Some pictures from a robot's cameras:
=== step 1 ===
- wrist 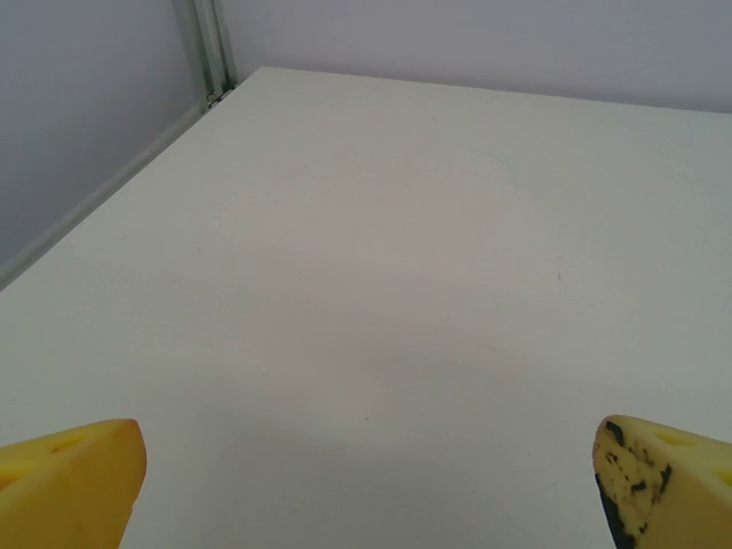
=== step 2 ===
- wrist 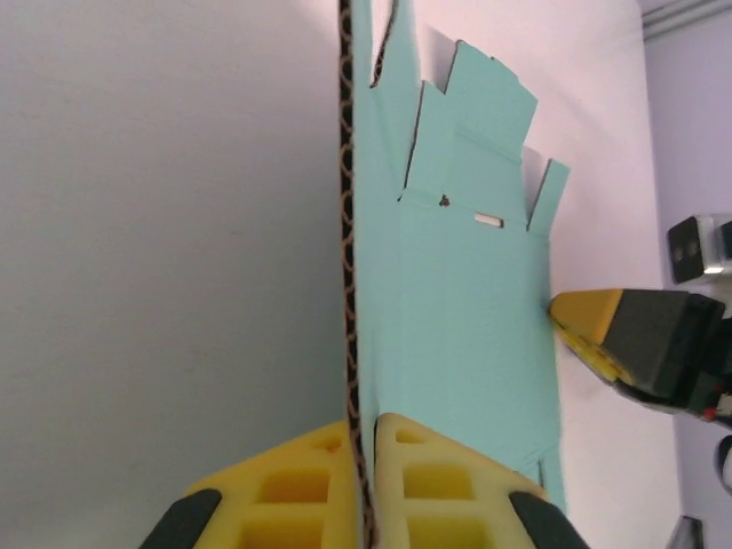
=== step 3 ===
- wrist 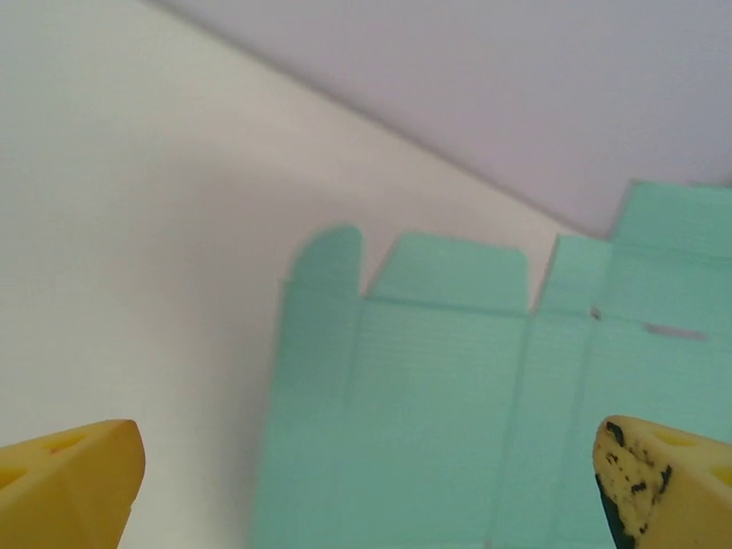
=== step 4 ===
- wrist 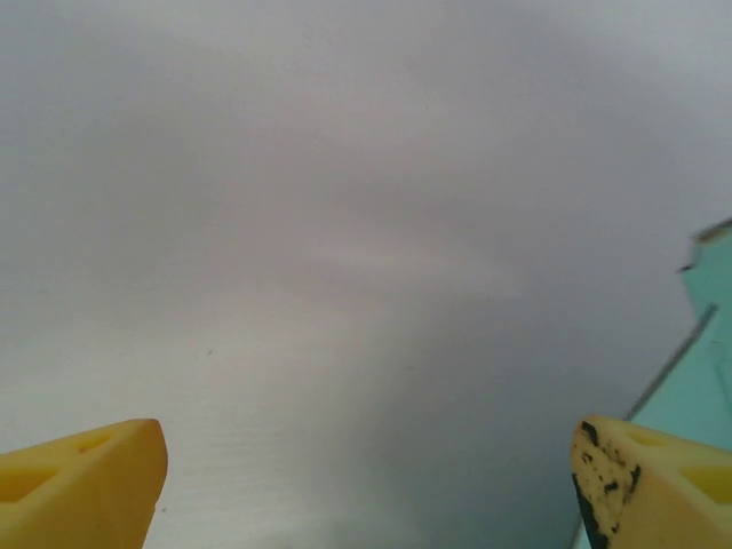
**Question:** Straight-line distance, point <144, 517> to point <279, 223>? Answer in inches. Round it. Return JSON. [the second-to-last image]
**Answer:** {"estimate_in": 9}

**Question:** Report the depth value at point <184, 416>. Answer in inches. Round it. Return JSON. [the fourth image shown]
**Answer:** {"estimate_in": 6}

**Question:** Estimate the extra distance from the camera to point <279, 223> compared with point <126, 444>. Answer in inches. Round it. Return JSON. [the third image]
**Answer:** {"estimate_in": 12}

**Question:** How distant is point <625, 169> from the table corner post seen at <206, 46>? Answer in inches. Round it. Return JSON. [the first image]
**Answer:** {"estimate_in": 16}

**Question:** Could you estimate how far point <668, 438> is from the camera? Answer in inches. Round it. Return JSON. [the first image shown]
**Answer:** {"estimate_in": 3}

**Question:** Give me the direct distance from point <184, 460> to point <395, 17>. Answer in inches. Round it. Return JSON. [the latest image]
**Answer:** {"estimate_in": 8}

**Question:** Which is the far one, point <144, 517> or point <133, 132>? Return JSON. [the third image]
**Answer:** {"estimate": "point <133, 132>"}

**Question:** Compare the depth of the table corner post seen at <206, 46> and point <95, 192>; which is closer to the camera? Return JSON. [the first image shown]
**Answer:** {"estimate": "point <95, 192>"}

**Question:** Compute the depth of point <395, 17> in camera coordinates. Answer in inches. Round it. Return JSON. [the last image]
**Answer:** {"estimate_in": 8}

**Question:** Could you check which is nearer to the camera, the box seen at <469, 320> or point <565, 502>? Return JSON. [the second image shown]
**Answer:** {"estimate": "box seen at <469, 320>"}

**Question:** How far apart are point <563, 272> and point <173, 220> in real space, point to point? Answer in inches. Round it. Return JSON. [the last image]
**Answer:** {"estimate_in": 7}

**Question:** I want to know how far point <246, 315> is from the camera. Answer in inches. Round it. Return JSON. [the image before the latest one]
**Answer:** {"estimate_in": 13}

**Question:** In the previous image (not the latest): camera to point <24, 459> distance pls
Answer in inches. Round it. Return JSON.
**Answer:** {"estimate_in": 3}

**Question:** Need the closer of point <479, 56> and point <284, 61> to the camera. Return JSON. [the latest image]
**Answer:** {"estimate": "point <284, 61>"}

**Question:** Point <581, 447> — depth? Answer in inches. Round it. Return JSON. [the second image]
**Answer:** {"estimate_in": 13}

